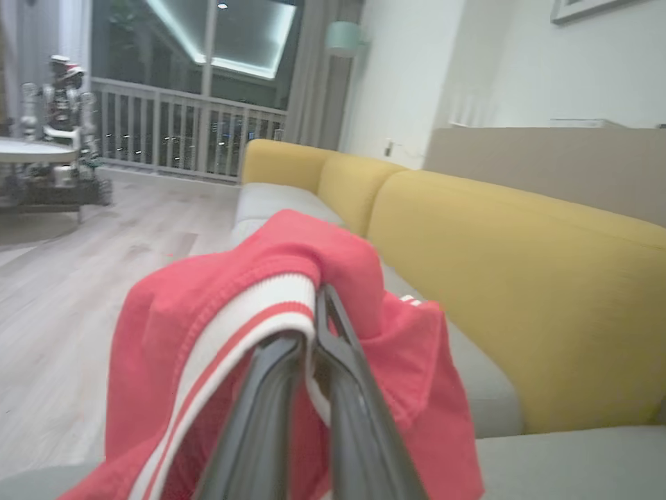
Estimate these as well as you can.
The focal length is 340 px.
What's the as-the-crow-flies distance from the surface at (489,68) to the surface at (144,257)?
2.04 m.

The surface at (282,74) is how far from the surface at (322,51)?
0.50 m.

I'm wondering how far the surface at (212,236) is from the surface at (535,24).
2.11 m.

